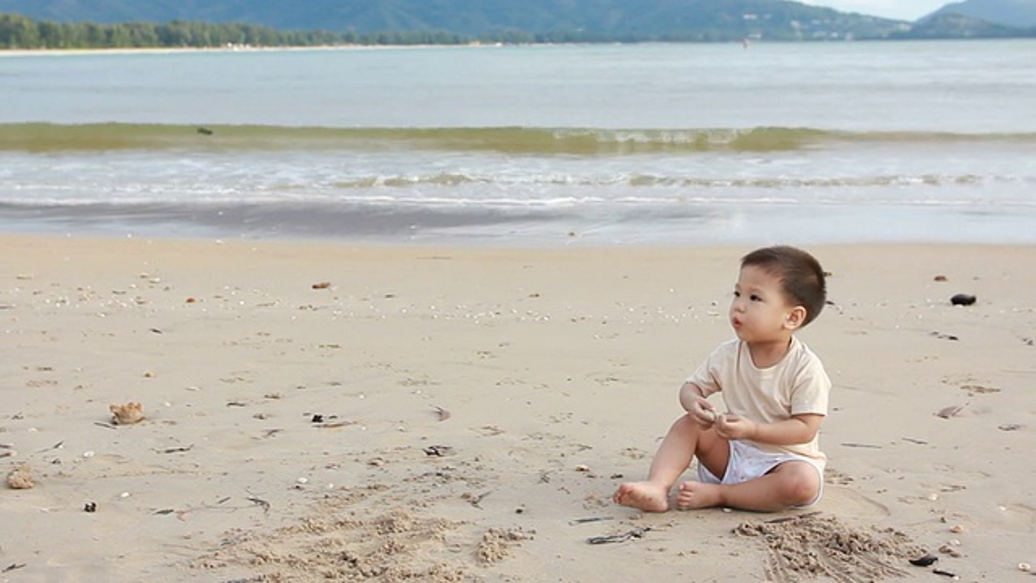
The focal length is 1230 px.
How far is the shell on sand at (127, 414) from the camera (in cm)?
428.1
